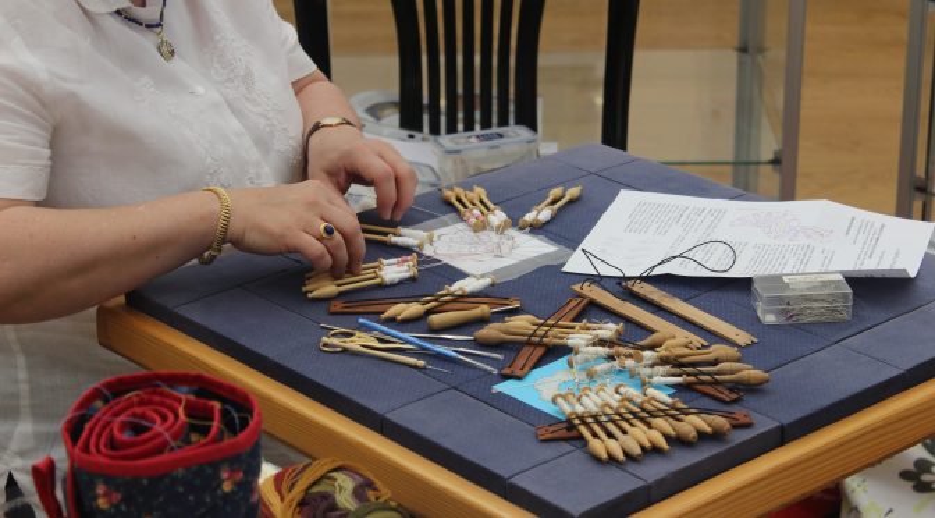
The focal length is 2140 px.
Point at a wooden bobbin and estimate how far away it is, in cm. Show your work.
Position in the image: (633, 422)
Opposite edges: (597, 387), (668, 450)
Size in pixels = sqrt((668 - 597)**2 + (450 - 387)**2) = 95 px
True size ~ 7.0 cm
Depth = focal length * true size / size in pixels = 2140 * 7.0 / 95 = 157.7 cm
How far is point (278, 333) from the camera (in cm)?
177.6
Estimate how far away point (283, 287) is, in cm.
186.3
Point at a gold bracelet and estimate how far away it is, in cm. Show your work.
Position in the image: (220, 226)
Opposite edges: (209, 263), (224, 191)
Size in pixels = sqrt((224 - 209)**2 + (263 - 191)**2) = 74 px
True size ~ 6.4 cm
Depth = focal length * true size / size in pixels = 2140 * 6.4 / 74 = 185.1 cm
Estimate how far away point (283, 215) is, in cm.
185.3
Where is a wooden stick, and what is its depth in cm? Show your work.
Position in the image: (632, 312)
Opposite edges: (572, 286), (706, 344)
Size in pixels = sqrt((706 - 572)**2 + (344 - 286)**2) = 146 px
True size ~ 12.2 cm
Depth = focal length * true size / size in pixels = 2140 * 12.2 / 146 = 178.8 cm
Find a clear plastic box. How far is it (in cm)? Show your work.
Position in the image: (802, 298)
Opposite edges: (753, 298), (853, 298)
Size in pixels = 853 - 753 = 100 px
True size ~ 8.3 cm
Depth = focal length * true size / size in pixels = 2140 * 8.3 / 100 = 177.6 cm
